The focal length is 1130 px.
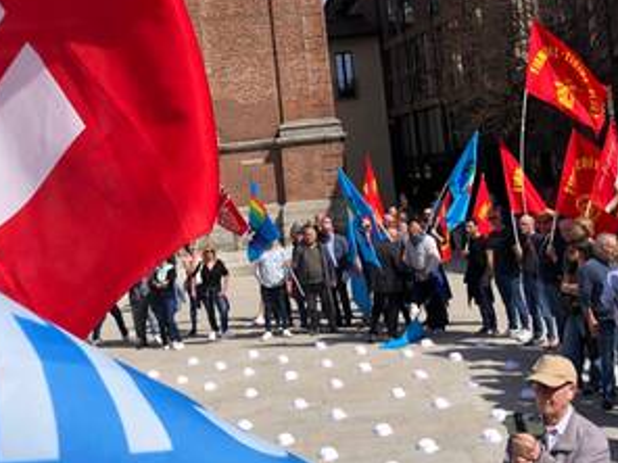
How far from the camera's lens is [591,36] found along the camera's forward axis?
92.7 feet

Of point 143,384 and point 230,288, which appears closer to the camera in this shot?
point 143,384

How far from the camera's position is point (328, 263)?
52.4ft

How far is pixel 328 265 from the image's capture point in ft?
52.4

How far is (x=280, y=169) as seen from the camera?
97.6 ft

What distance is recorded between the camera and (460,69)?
35858 mm

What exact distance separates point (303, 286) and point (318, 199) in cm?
1373

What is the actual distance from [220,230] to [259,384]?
54.5ft

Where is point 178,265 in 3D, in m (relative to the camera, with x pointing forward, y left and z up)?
(17.09, 1.97, -0.52)

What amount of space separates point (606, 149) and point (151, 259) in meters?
8.33

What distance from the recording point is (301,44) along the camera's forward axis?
30.1m

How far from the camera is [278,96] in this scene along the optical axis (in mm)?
30212

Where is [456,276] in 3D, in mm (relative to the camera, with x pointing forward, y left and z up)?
(21781, -2803, -846)

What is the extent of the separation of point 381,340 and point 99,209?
11.9m

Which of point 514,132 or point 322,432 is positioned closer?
point 322,432

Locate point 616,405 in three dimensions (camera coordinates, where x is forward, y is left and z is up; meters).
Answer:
(10.01, -2.66, -1.50)

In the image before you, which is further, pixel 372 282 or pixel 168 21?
pixel 372 282

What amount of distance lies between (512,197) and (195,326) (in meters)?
5.62

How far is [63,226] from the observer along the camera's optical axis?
3.00 metres

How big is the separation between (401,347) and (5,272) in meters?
11.3

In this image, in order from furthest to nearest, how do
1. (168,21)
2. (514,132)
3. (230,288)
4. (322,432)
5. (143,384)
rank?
(514,132), (230,288), (322,432), (168,21), (143,384)

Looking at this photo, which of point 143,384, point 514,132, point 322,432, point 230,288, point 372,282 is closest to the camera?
point 143,384

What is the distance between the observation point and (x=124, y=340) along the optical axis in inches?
667
